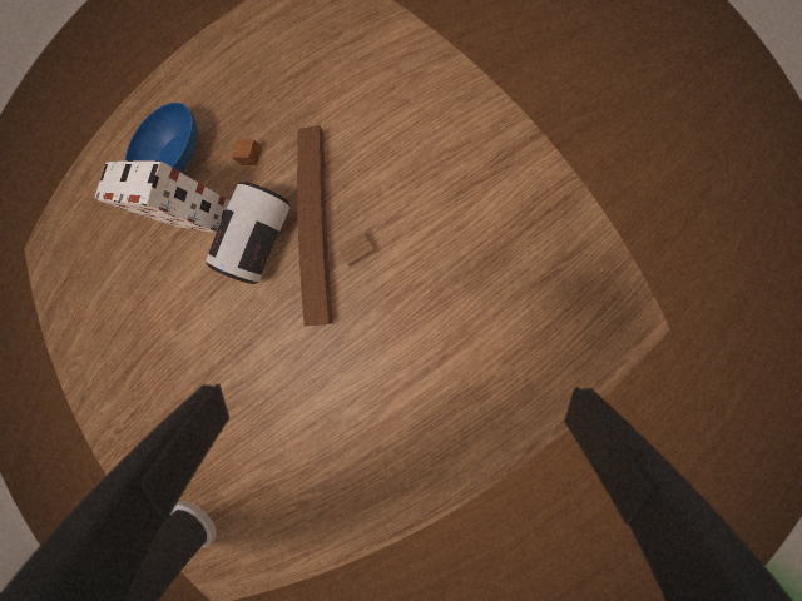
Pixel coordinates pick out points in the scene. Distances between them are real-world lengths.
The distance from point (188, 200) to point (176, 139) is 22.3 cm.
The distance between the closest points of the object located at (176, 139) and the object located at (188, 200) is 0.8 cm.
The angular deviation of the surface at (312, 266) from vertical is 90°.
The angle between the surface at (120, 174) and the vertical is 90°.
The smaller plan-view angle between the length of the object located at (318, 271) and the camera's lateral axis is 85°.
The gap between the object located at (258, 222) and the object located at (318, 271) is 0.9 cm.
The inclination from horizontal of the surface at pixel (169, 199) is 90°.
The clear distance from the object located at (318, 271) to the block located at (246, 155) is 6.3 cm.
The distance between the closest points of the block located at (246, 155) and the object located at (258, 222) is 4.7 cm.
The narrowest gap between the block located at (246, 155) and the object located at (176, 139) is 7.2 cm.
